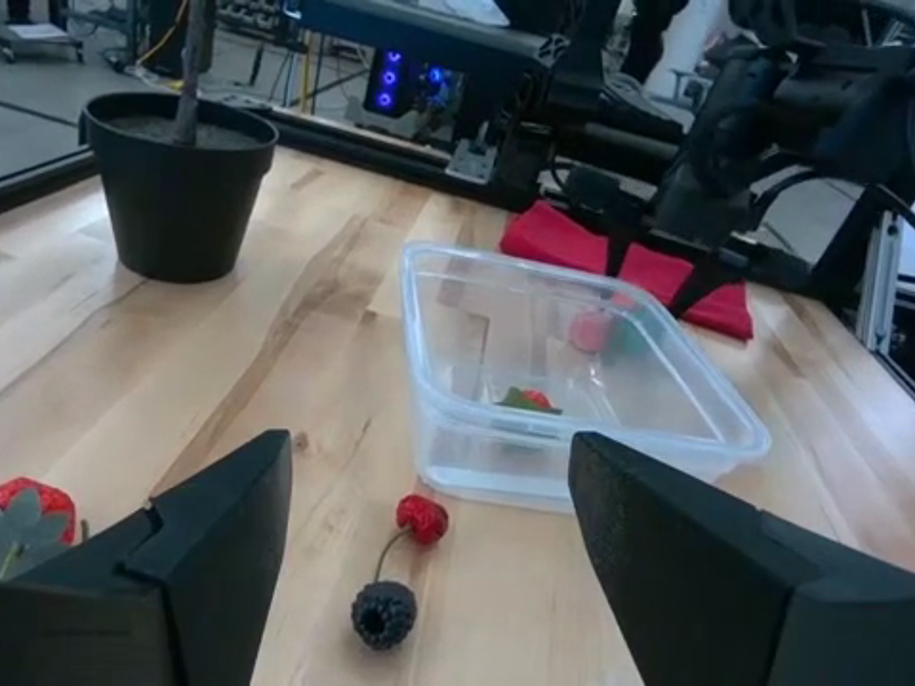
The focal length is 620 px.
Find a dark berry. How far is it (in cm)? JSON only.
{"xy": [382, 608], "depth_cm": 22.7}
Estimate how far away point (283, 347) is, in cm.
38.0
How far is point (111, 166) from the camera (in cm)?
36.9
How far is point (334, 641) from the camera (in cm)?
23.0
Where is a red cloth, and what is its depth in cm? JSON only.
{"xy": [548, 239], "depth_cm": 62.7}
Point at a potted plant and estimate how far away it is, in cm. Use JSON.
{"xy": [183, 149], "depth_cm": 35.3}
